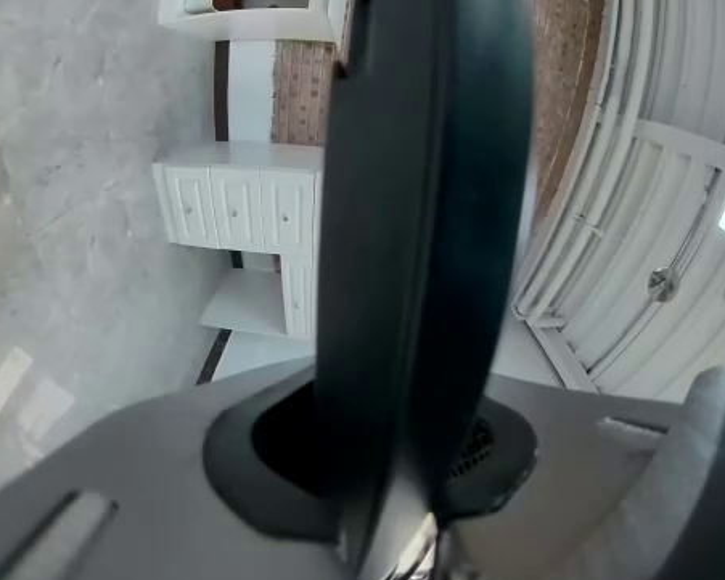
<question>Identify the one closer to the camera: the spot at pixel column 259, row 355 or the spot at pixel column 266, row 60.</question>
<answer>The nearer one is the spot at pixel column 266, row 60.</answer>
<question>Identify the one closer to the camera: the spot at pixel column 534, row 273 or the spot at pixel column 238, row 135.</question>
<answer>The nearer one is the spot at pixel column 238, row 135.</answer>
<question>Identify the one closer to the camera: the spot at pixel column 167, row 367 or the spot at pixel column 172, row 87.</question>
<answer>The nearer one is the spot at pixel column 172, row 87.</answer>
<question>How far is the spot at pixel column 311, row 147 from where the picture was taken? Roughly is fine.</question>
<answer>That's 125cm.</answer>
